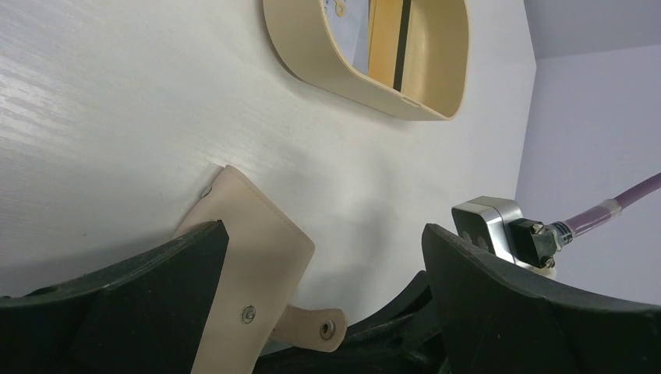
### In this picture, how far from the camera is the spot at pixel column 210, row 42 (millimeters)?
150 mm

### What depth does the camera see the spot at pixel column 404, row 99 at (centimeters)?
20.6 cm

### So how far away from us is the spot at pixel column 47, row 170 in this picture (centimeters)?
11.0 cm

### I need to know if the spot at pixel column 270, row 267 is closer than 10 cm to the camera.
no

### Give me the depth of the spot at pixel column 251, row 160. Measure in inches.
6.9 in

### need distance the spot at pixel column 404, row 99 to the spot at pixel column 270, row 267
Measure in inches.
5.0 in

